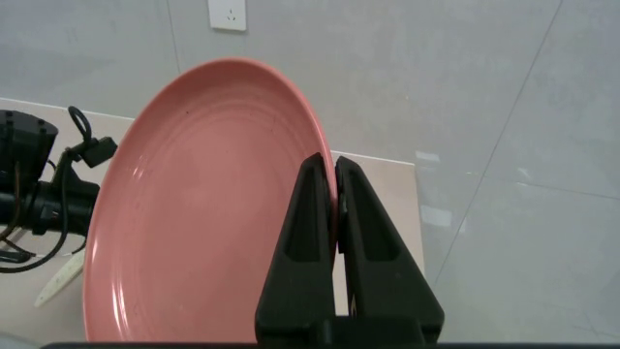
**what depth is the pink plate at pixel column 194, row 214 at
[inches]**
~7.0 in

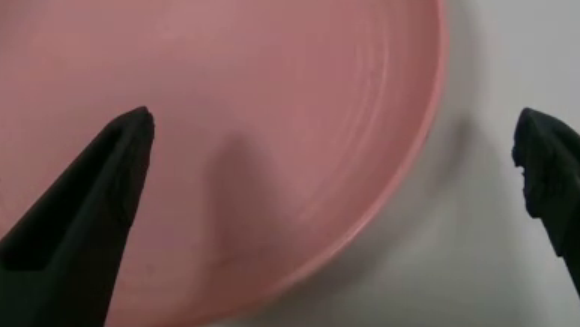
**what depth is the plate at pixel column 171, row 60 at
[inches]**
~6.4 in

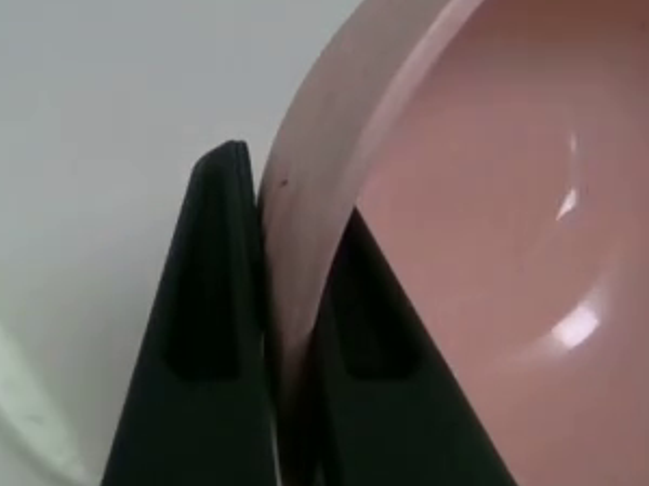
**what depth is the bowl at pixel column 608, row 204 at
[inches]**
~6.6 in

